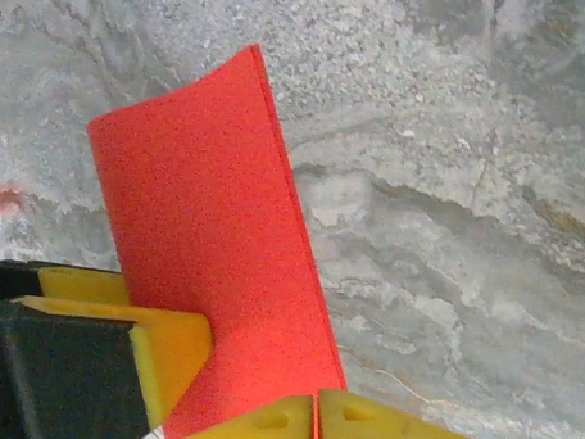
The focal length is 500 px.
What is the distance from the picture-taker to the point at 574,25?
0.322 ft

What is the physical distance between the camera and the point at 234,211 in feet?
0.59

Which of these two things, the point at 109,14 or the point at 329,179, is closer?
the point at 329,179

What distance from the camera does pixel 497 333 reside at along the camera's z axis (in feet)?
0.39

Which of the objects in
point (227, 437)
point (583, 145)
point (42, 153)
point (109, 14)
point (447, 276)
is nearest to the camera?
point (227, 437)

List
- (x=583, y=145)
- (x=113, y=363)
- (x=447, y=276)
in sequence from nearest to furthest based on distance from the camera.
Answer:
(x=583, y=145) → (x=447, y=276) → (x=113, y=363)

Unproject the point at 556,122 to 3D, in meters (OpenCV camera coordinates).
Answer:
(0.056, -0.020, 0.103)

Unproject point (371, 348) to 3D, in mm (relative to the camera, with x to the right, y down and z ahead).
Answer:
(24, 39, 149)

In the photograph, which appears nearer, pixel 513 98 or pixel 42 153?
pixel 513 98

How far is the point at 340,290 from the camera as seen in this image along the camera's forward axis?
6.09 inches

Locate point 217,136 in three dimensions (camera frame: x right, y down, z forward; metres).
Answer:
(-0.026, -0.029, 0.177)

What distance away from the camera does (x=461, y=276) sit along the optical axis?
12.4 cm

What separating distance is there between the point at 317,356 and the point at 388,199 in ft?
0.19

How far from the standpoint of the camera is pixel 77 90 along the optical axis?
0.26 metres

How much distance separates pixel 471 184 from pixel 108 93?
0.605 feet

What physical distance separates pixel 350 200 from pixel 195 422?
0.382ft

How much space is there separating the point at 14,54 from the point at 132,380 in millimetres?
260

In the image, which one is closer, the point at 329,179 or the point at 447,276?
the point at 447,276

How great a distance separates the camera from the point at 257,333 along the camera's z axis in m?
0.18

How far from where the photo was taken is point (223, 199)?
18.2 cm

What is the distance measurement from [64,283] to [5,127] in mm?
207

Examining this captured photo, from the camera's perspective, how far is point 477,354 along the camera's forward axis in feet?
0.41

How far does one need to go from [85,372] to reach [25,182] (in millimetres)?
242
